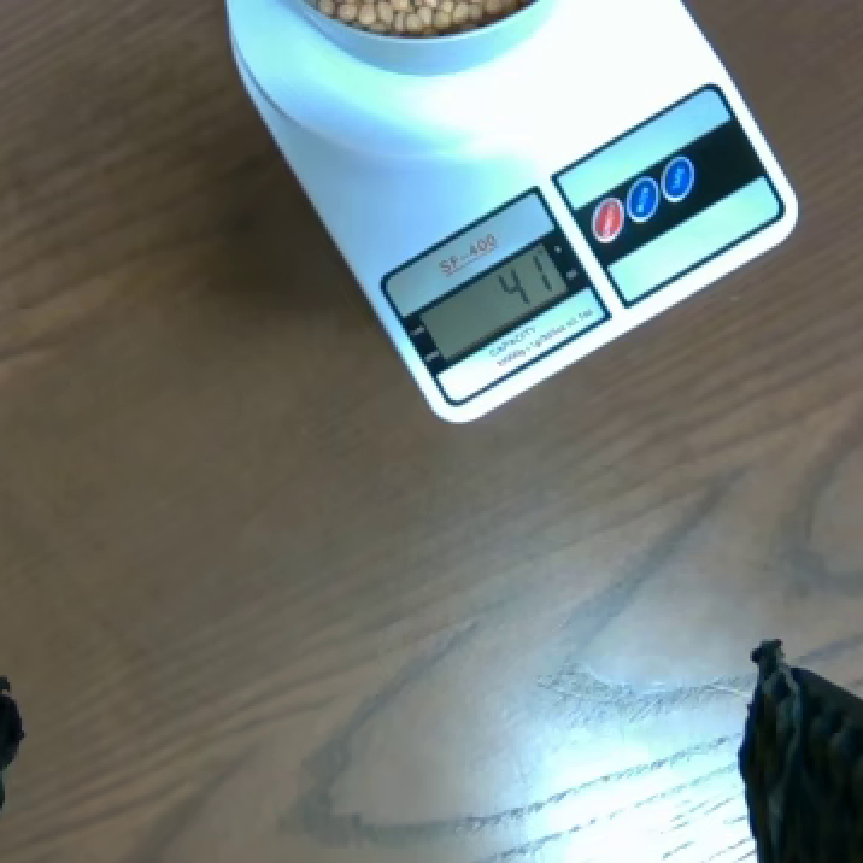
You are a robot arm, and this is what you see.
Operator: To reach the scale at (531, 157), how far do I go left or right, up or down, forward or back? In inches, please.
Robot: The fingertips will meet the scale after a gripper-frame move of 2.1 inches right, 1.5 inches up and 8.9 inches forward.
